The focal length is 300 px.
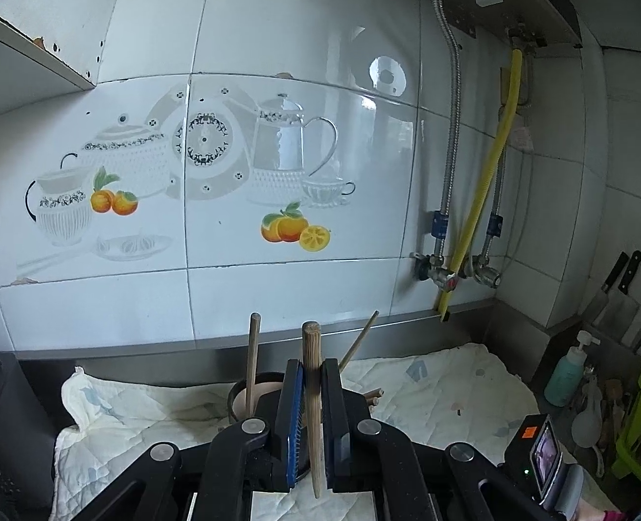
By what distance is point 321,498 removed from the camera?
0.280m

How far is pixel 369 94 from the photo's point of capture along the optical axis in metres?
0.384

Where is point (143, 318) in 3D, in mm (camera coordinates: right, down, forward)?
(-245, 75, 359)

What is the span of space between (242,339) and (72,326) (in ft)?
0.864

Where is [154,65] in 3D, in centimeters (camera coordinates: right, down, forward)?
(-19.5, -24.2, 26.6)

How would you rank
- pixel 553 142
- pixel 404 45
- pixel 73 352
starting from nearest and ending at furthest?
pixel 73 352 < pixel 404 45 < pixel 553 142

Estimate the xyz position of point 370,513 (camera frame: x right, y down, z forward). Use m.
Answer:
(0.062, 0.297, 0.259)

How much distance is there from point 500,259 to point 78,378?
843 mm

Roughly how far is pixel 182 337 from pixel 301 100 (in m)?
0.365

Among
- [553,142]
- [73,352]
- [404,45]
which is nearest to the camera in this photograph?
[73,352]

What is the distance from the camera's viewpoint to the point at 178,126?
12.05 inches

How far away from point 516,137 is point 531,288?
1.076ft

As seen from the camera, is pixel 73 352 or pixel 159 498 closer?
pixel 159 498

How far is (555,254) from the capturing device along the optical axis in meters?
0.490

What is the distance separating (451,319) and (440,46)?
1.714ft

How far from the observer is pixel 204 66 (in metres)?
0.292

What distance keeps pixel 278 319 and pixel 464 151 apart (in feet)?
1.437

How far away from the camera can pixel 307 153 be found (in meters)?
0.381

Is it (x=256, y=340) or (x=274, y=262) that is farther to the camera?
(x=274, y=262)

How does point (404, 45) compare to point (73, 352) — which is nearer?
point (73, 352)

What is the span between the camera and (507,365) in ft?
1.904

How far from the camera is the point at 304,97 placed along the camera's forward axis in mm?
354

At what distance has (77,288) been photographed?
306mm
